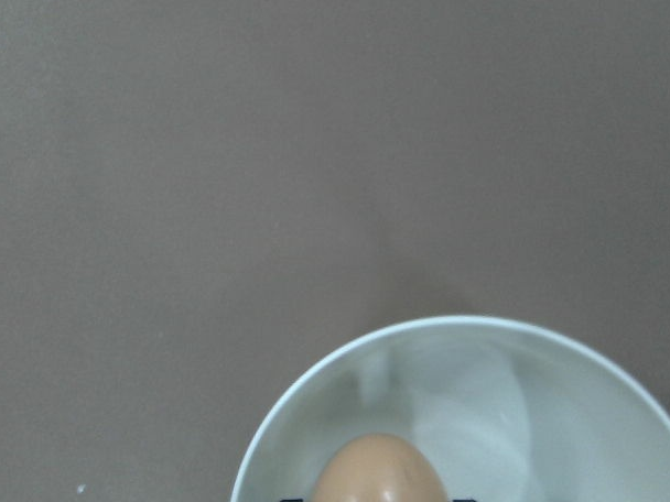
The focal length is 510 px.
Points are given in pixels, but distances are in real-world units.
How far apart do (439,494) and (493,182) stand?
0.098 metres

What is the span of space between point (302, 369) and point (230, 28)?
12.0cm

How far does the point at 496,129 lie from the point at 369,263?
61 millimetres

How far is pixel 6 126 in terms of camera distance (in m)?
0.186

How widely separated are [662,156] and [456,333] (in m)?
0.088

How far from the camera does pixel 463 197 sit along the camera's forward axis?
0.560 ft

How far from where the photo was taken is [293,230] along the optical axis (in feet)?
0.578

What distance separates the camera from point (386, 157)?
17.3 cm

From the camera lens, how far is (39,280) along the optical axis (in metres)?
0.186

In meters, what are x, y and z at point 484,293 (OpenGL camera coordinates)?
(0.050, -0.014, -0.170)

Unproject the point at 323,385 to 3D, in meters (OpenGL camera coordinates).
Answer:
(-0.004, -0.045, -0.171)

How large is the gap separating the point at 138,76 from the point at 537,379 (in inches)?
6.65

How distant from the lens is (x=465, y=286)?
0.171 metres

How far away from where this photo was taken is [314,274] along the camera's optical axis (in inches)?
6.92

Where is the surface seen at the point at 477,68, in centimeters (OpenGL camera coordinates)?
(4.7, 6.1, -17.0)

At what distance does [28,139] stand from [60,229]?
3.5 centimetres

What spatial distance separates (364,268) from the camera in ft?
0.571

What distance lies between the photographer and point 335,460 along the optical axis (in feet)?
0.508
